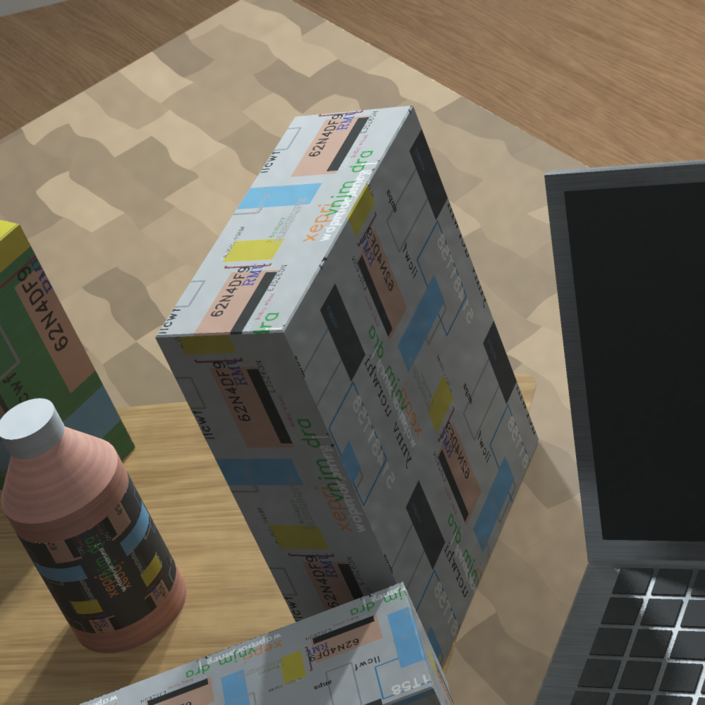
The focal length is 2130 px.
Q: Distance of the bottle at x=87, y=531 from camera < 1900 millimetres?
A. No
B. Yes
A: B
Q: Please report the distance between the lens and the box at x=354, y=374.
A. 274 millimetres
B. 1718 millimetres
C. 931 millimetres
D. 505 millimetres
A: C
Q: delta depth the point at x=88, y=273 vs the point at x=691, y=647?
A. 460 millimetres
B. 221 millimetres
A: A
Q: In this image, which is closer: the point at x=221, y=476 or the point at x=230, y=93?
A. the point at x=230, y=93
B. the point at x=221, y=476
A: B
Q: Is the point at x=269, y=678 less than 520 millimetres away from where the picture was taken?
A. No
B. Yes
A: A
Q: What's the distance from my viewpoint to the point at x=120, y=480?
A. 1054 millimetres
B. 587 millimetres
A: A
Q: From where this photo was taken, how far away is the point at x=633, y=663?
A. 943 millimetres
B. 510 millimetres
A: A
